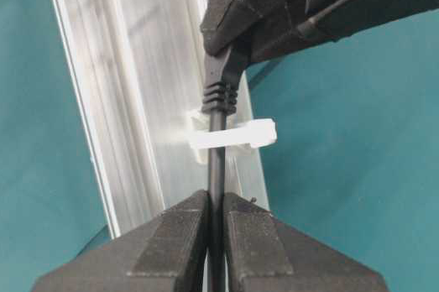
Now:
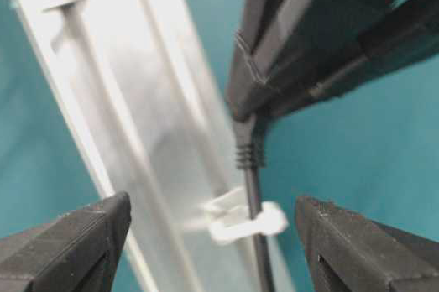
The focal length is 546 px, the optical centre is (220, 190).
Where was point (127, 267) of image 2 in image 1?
[91, 172]
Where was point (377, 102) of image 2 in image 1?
[416, 57]
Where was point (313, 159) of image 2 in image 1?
[330, 103]
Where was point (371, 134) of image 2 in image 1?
[402, 92]
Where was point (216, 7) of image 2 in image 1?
out of view
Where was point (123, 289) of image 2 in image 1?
[78, 197]
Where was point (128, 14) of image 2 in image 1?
out of view
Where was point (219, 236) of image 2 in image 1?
[196, 147]
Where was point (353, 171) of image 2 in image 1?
[373, 129]
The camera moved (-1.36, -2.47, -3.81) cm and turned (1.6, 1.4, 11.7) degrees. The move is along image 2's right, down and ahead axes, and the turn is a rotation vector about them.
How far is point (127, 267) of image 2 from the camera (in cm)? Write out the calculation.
Same point in image 1: (91, 172)
Lens distortion: small
With the camera's turn undone = (91, 172) rotated by (-1.6, -1.4, -11.7) degrees = (77, 215)
Shift in y = 215 - 267 = -52 px
Pixels from centre = 215 - 190 = 25 px
Depth = (focal length * move down - pixels from centre * move ahead) / shift = (546 * (-2.47) - 25 * (-3.81)) / (-52) = (-1348.62 - (-95.25)) / (-52) = -1253.37 / (-52) = 24.1 cm
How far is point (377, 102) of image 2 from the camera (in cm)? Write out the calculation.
Same point in image 1: (416, 57)
Lens distortion: small
With the camera's turn undone = (416, 57) rotated by (-1.6, -1.4, -11.7) degrees = (371, 39)
Shift in y = 39 - 102 = -63 px
Pixels from centre = 39 - 190 = -151 px
Depth = (focal length * move down - pixels from centre * move ahead) / shift = (546 * (-2.47) - (-151) * (-3.81)) / (-63) = (-1348.62 - 575.31) / (-63) = -1923.93 / (-63) = 30.5 cm
